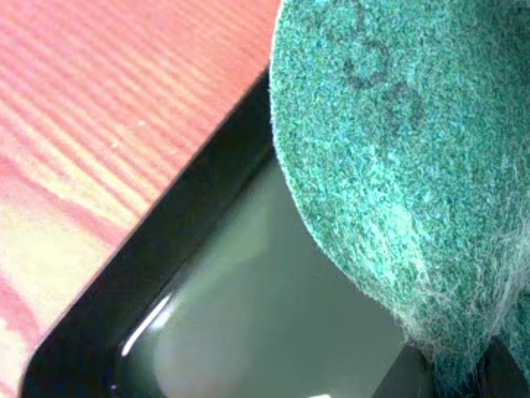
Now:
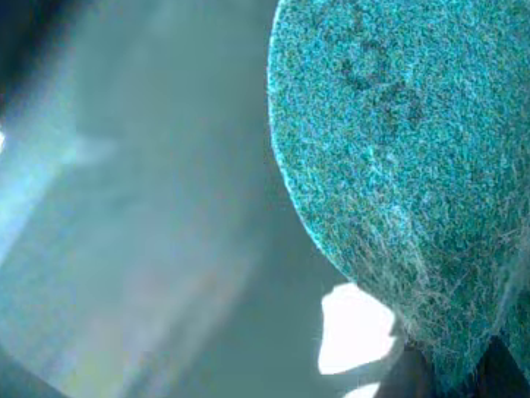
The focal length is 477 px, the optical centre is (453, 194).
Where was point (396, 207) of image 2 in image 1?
moved
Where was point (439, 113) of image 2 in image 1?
moved
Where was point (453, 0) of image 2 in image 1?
moved
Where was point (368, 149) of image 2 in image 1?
moved
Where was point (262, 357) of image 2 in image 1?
[360, 387]
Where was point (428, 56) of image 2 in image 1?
moved
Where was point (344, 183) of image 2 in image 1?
moved
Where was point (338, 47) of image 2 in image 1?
moved
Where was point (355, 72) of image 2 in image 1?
moved
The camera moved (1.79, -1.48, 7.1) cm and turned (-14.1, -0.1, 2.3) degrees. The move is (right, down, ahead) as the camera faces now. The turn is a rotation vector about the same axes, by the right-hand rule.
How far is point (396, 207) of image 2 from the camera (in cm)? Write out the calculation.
In image 1: it moved, so can't triangulate
Depth by eye ≈ 7.9 cm
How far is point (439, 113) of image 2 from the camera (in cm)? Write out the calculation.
In image 1: it moved, so can't triangulate
Depth by eye ≈ 7.9 cm
